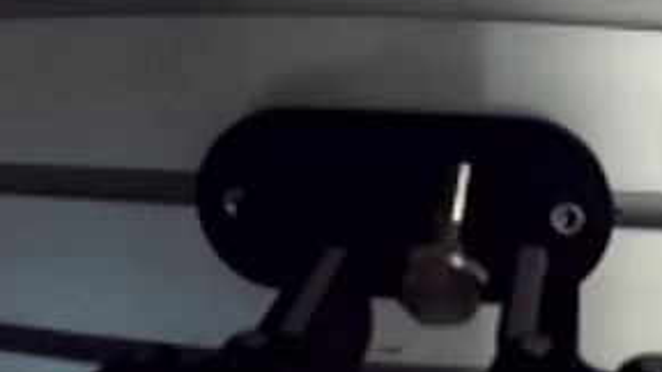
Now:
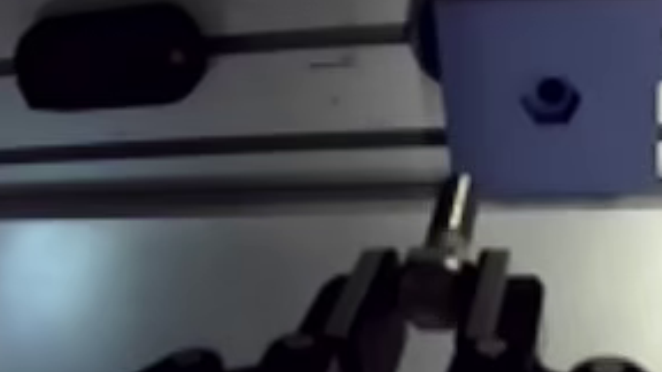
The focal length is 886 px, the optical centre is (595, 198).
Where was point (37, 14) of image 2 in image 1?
[260, 101]
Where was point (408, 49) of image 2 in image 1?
out of view
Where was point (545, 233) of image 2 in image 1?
out of view
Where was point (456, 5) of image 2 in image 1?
out of view
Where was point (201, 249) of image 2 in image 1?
out of view
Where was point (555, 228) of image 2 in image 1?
out of view
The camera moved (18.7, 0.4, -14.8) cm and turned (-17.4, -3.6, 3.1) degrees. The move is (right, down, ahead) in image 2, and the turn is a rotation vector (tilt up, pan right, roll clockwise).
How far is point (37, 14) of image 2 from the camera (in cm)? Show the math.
Same point in image 1: (260, 101)
Lens distortion: too large to triangulate
Depth ≈ 34.8 cm
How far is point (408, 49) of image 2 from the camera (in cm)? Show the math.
Same point in image 1: out of view, so can't triangulate
Depth ≈ 36.5 cm
